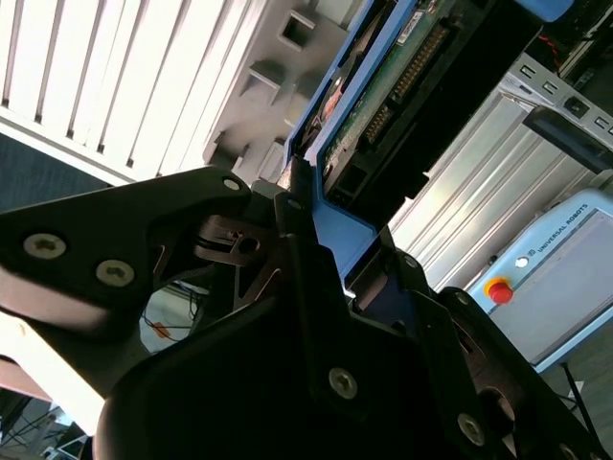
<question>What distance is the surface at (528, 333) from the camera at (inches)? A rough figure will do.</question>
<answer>Roughly 23in from the viewpoint.</answer>
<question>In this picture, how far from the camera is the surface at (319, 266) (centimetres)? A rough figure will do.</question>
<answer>Somewhere near 9cm.</answer>
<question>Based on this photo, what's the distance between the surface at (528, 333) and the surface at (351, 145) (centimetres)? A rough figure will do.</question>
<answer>Around 60cm, point to point.</answer>
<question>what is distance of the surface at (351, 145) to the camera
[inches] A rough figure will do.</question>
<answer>Close to 5in.</answer>
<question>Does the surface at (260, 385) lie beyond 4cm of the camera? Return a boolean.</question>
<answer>True</answer>
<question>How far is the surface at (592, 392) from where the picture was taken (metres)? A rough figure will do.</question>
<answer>Approximately 1.93m.</answer>
